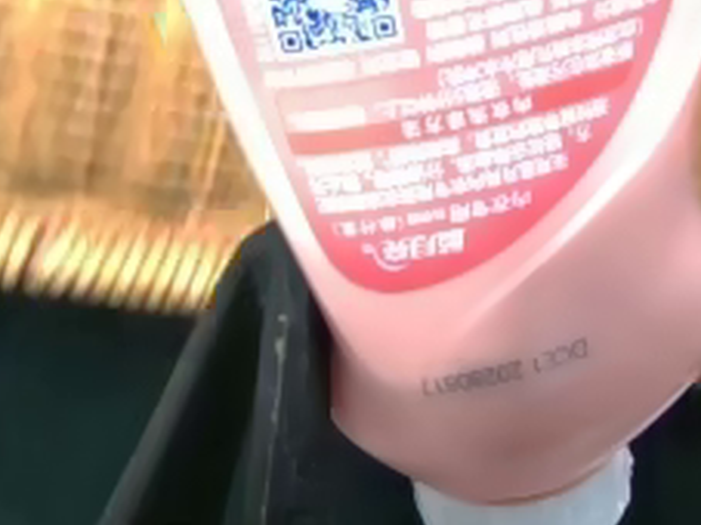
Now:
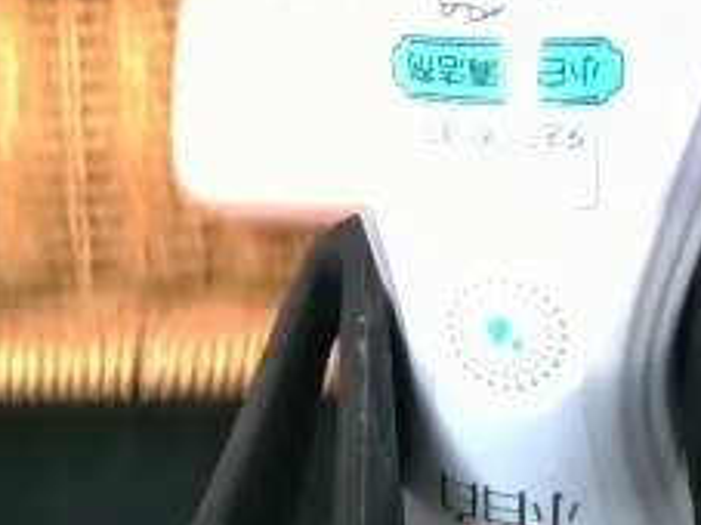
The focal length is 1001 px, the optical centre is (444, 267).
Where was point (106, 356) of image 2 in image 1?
out of view
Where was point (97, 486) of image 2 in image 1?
out of view
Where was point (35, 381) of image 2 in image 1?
out of view
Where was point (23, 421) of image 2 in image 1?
out of view
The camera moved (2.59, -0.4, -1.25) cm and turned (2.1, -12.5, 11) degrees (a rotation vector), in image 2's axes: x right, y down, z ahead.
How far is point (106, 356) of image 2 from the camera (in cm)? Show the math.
Match in image 1: out of view, so can't triangulate
Depth by eye ≈ 18.1 cm
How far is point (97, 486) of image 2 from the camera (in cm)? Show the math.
Match in image 1: out of view, so can't triangulate
Depth by eye ≈ 24.9 cm
